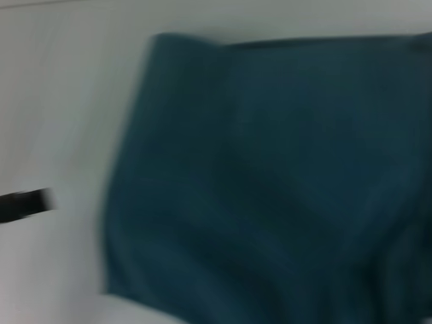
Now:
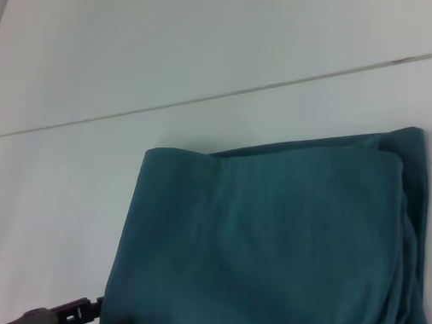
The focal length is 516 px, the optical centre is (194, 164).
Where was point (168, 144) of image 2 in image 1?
[172, 36]
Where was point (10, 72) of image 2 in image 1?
out of view
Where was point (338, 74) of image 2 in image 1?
out of view
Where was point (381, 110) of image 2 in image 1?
[409, 15]
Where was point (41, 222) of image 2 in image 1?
[30, 108]
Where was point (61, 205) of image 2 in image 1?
[53, 92]
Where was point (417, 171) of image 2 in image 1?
out of view
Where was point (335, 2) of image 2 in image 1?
out of view
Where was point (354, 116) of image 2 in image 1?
[379, 19]
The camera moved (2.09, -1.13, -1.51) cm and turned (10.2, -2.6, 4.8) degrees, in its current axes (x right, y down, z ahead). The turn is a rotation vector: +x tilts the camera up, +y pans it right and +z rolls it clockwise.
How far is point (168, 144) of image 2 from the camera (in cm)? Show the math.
Match in image 1: (172, 36)
Lens distortion: small
Without the rotation = (172, 36) rotated by (-10.2, 2.6, -4.8) degrees = (189, 132)
Parallax in x = 189 − 168 = 21 px
Pixels from centre = 189 − 194 = -5 px
Depth = (focal length × move right − pixels from centre × move ahead) / parallax = (516 × 2.09 − (-5) × (-1.51)) / 21 = (1078.44 − 7.55) / 21 = 1070.89 / 21 = 51.0 cm
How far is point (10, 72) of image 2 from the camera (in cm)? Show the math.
Match in image 1: out of view, so can't triangulate
Depth by eye ≈ 80.9 cm
